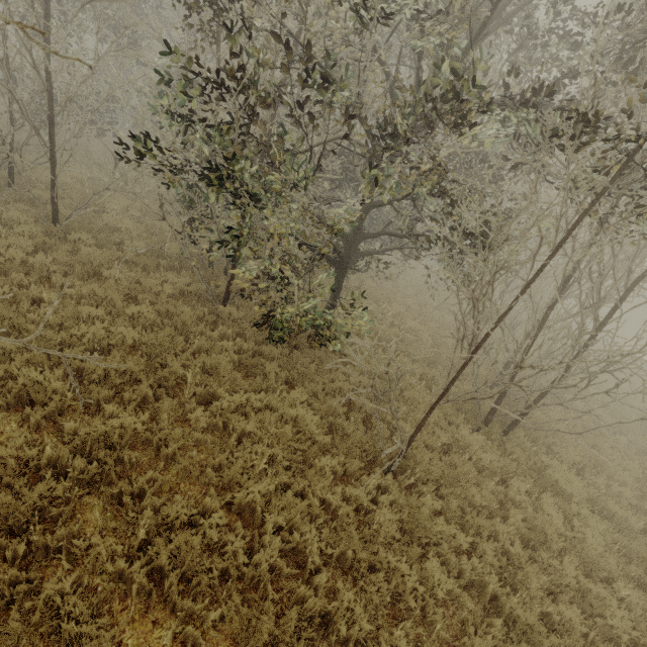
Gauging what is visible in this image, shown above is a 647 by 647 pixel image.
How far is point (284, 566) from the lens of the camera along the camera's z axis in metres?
3.98

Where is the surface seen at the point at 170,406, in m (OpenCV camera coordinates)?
(-2.48, 1.35, 5.24)

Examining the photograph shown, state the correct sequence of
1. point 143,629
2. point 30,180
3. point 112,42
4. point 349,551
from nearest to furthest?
point 143,629 → point 349,551 → point 112,42 → point 30,180

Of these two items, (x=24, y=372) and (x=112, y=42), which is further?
(x=112, y=42)

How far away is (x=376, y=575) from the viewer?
171 inches

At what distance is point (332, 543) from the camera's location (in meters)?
4.41

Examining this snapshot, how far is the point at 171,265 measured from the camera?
32.5 feet

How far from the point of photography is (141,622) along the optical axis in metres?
3.31

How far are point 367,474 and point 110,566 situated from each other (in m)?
4.12

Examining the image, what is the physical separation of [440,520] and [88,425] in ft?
18.4

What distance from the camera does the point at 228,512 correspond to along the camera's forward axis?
4562 millimetres

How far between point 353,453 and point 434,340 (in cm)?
748

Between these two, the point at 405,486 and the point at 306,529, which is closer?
the point at 306,529

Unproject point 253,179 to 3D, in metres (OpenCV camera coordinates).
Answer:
(-1.20, -2.45, 5.50)

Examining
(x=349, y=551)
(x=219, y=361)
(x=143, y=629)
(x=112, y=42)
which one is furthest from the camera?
(x=112, y=42)

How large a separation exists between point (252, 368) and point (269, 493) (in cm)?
303

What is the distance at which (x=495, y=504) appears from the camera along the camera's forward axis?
604 centimetres

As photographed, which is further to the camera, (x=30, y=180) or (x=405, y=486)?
(x=30, y=180)

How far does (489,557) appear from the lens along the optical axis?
5.02 metres

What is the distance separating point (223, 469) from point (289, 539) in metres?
1.39

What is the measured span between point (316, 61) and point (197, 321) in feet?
19.4

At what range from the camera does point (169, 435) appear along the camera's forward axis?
495cm

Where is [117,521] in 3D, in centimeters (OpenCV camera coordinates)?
(-253, 243, 398)
